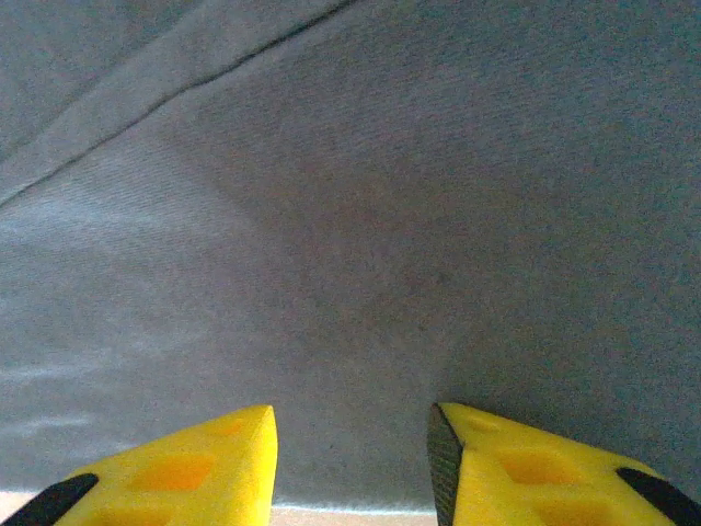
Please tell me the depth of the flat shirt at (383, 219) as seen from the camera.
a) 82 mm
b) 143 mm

a) 82 mm

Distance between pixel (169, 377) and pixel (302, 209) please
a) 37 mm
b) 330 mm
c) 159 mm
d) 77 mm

d) 77 mm

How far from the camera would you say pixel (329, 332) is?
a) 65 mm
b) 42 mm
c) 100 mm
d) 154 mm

c) 100 mm

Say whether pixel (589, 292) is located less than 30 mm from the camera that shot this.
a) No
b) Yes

a) No

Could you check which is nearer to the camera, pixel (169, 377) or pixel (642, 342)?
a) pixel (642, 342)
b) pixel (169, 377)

a) pixel (642, 342)

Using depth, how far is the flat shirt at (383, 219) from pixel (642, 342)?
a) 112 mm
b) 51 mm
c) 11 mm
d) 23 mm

b) 51 mm

